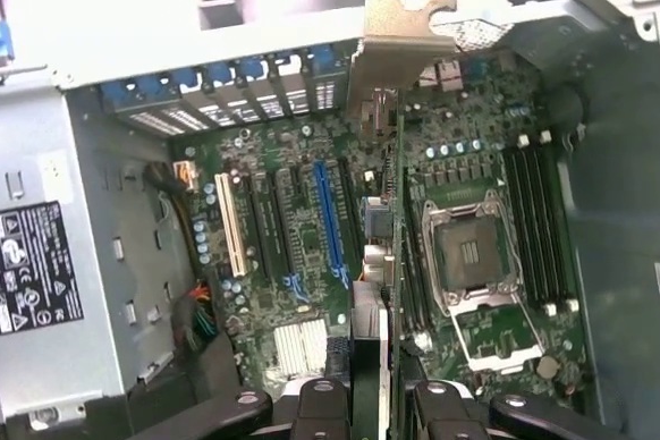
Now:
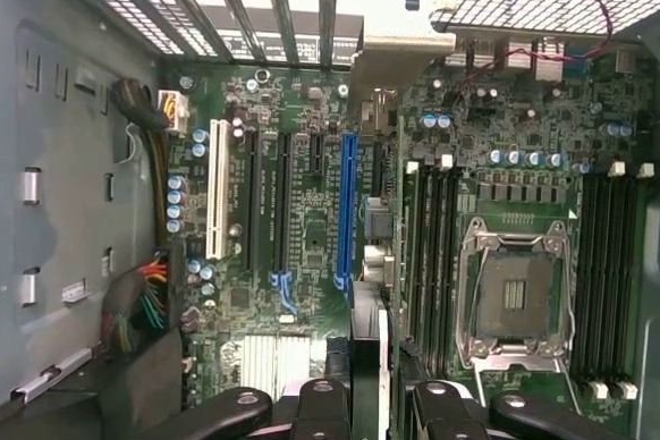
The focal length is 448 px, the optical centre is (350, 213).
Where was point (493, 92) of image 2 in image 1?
[417, 106]
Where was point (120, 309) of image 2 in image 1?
[185, 321]
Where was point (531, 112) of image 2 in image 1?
[448, 114]
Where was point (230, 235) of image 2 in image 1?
[248, 255]
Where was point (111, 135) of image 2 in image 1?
[150, 203]
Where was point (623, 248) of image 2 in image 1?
[545, 199]
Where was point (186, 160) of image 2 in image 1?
[203, 208]
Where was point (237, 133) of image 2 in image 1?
[236, 180]
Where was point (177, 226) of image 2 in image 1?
[207, 258]
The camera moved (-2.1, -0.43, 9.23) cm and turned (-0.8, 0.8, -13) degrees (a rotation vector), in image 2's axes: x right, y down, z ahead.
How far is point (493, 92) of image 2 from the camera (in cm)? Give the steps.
Same point in image 1: (417, 106)
Lens distortion: small
Without the rotation = (417, 106) rotated by (0.8, -0.8, 13) degrees = (434, 117)
Parallax in x = 434 − 493 = -59 px
Pixels from centre = 434 − 350 = 84 px
Depth = (focal length × move right − pixels from centre × move ahead) ÷ parallax = (448 × (-2.1) − 84 × 9.23) ÷ (-59) = (-940.8 − 775.32) ÷ (-59) = -1716.12 ÷ (-59) = 29.1 cm
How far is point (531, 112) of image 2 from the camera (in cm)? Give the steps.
Same point in image 1: (448, 114)
Lens distortion: small
Without the rotation = (448, 114) rotated by (0.8, -0.8, 13) degrees = (462, 132)
Parallax in x = 462 − 531 = -69 px
Pixels from centre = 462 − 350 = 112 px
Depth = (focal length × move right − pixels from centre × move ahead) ÷ parallax = (448 × (-2.1) − 112 × 9.23) ÷ (-69) = (-940.8 − 1033.76) ÷ (-69) = -1974.56 ÷ (-69) = 28.6 cm
